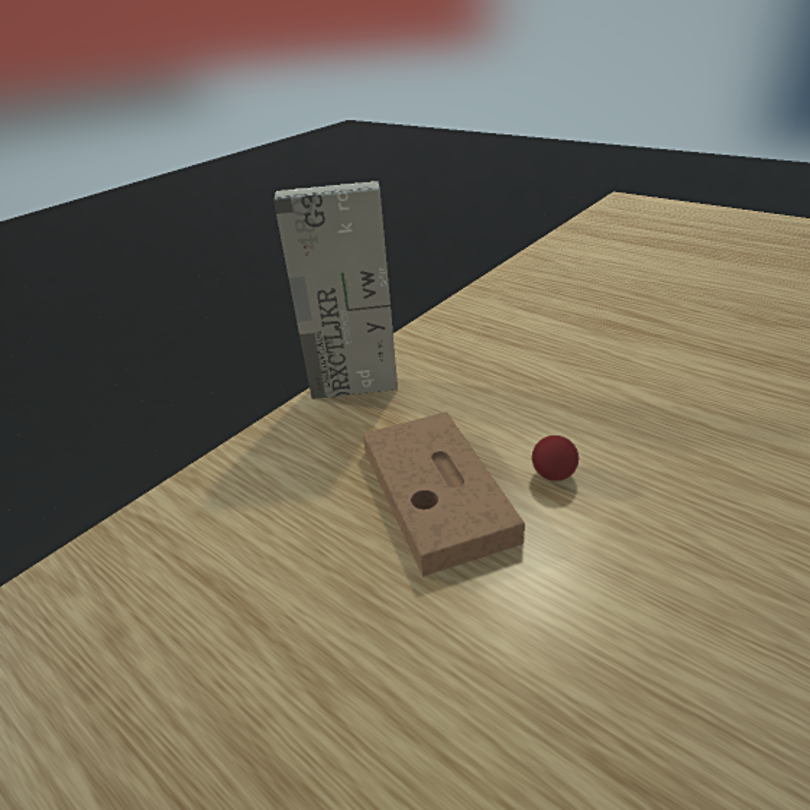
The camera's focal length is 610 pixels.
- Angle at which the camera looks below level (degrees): 35
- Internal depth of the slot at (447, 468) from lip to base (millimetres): 4
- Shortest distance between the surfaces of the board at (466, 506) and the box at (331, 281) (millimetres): 63
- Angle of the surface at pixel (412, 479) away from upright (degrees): 90
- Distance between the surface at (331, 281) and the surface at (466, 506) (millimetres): 182
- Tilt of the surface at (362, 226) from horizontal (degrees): 90
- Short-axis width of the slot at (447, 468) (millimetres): 11
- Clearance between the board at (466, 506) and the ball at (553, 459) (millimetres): 30
